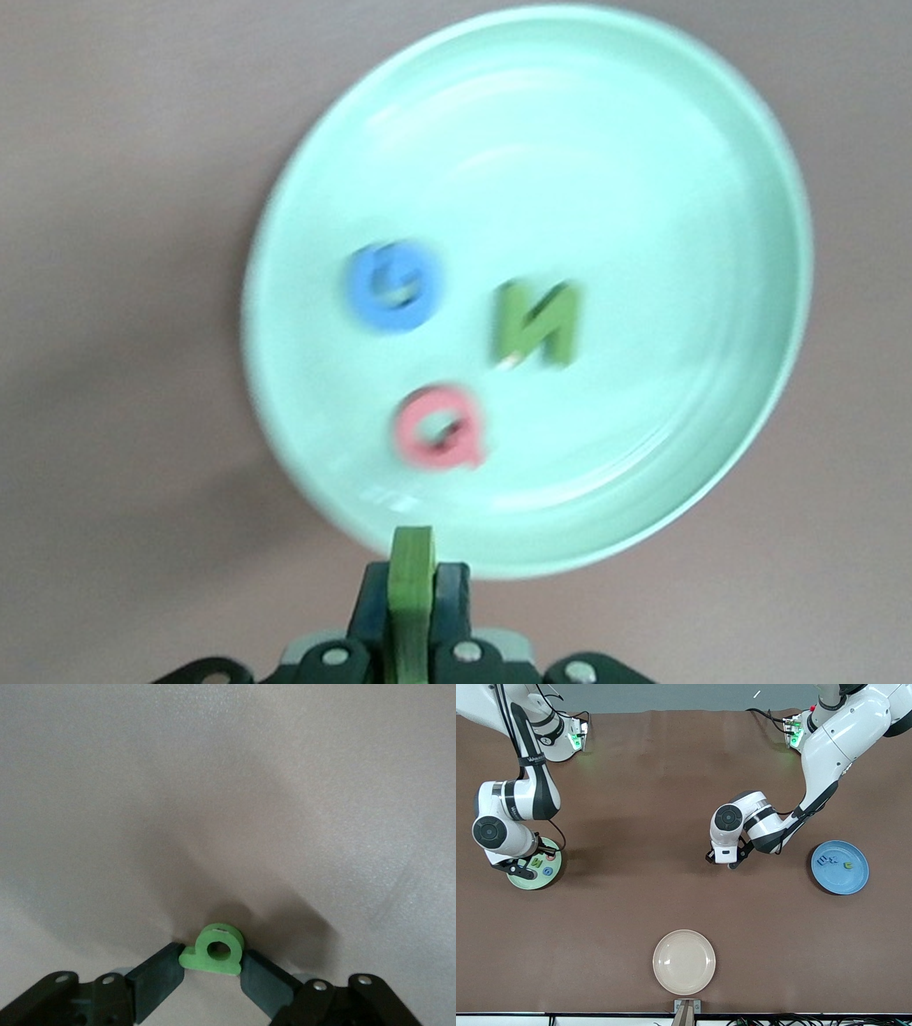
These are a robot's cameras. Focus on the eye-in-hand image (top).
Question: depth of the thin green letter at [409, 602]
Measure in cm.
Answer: 13.5 centimetres

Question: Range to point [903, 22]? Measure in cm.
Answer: 25.2 centimetres

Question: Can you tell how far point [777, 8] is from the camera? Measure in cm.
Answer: 24.1 centimetres

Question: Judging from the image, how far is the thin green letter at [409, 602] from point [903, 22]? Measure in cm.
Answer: 27.3 centimetres

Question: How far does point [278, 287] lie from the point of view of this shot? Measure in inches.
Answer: 8.4 inches

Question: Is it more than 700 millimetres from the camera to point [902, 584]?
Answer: nope

